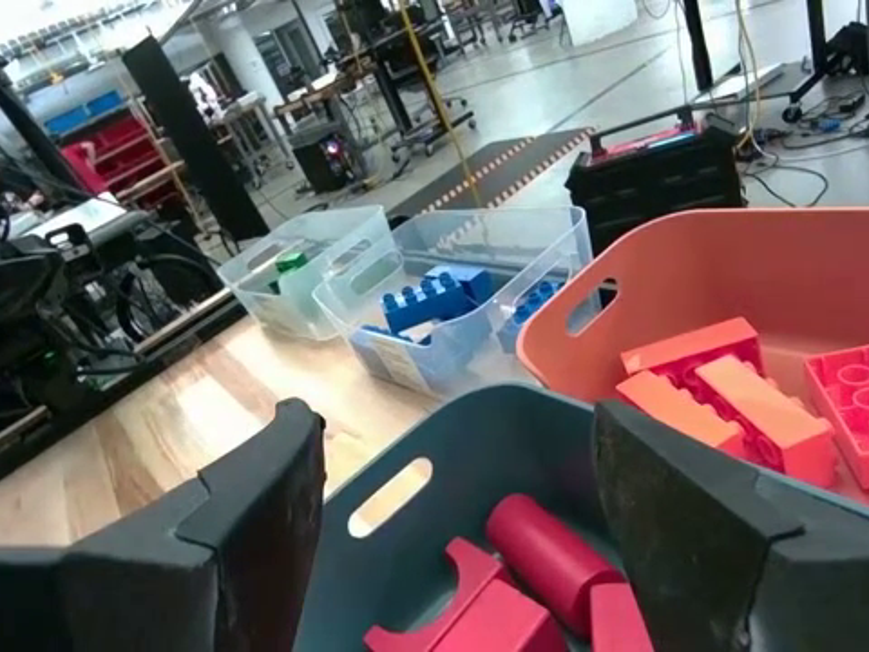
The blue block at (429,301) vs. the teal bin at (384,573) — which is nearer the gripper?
the teal bin
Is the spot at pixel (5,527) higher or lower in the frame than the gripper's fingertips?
lower
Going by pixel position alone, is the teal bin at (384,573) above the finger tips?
no
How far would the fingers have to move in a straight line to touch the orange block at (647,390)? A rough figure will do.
20 centimeters
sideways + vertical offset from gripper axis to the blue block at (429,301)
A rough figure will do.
right by 1 centimeter; down by 8 centimeters
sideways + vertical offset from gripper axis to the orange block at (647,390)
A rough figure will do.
right by 11 centimeters; down by 7 centimeters
